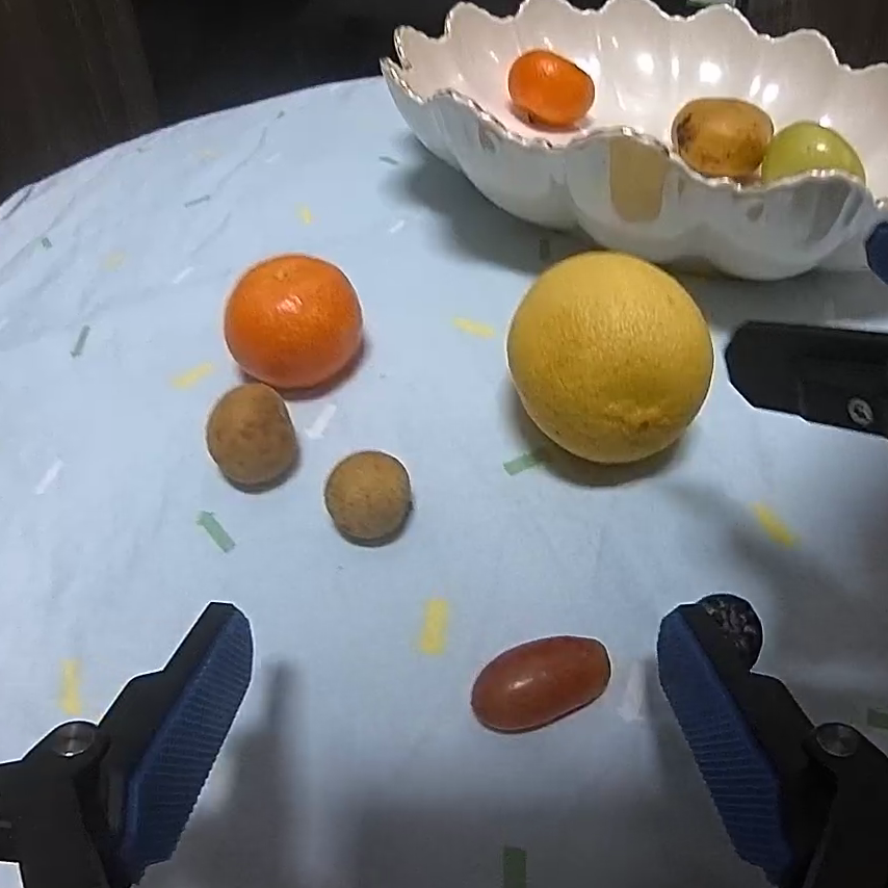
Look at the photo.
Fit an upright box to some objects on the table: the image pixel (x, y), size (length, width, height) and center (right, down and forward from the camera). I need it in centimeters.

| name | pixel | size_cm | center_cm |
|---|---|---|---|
| brown longan | [368, 494] | [2.0, 1.8, 1.6] | [-1.9, 1.5, 16.1] |
| brown longan | [251, 436] | [2.3, 2.0, 2.0] | [-5.3, -0.1, 17.3] |

